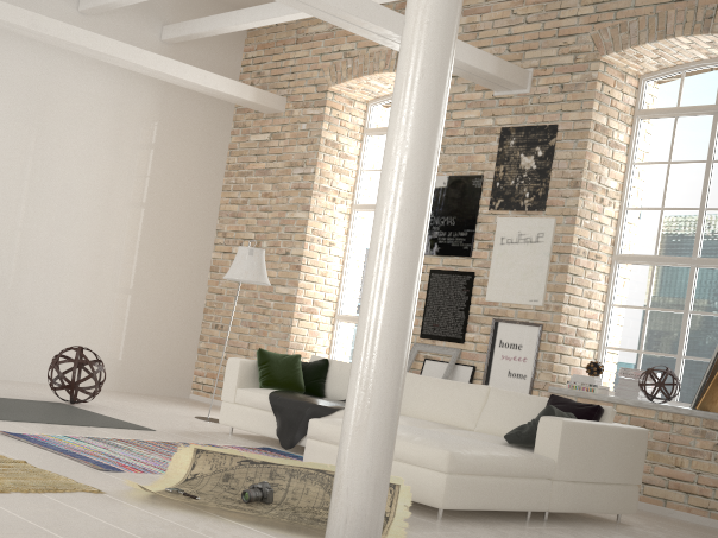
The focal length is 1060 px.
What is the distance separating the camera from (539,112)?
10.2 metres

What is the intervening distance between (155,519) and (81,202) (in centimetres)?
731

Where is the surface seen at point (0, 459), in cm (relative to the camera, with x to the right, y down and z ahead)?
(-196, 105, 559)

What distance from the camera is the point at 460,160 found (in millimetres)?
10643

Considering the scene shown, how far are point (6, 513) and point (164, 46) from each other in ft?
28.8

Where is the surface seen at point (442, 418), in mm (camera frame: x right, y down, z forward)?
(638, 1177, 8576)

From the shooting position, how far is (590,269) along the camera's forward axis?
9.95 meters

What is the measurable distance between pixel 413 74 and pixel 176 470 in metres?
2.69

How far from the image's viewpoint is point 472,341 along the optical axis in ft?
33.6

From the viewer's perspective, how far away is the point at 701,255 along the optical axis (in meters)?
9.72

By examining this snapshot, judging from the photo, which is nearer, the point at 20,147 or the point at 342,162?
the point at 20,147

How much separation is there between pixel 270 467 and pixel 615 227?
5.18 m

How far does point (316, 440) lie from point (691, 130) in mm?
4848

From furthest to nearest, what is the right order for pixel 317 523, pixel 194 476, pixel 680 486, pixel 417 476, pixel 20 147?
pixel 20 147 > pixel 680 486 > pixel 417 476 > pixel 194 476 > pixel 317 523

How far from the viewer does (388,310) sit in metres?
4.69

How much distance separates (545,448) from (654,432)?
2.15 m

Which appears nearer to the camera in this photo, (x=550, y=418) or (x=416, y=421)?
(x=550, y=418)

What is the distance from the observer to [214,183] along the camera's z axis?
12.9m

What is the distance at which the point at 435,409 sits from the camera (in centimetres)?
864

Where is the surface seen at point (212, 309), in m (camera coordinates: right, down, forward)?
(-1.76, 0.49, 12.75)

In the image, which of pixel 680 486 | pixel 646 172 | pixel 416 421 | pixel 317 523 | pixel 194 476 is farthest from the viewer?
pixel 646 172

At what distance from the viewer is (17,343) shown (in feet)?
35.9

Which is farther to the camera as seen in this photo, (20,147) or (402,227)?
(20,147)
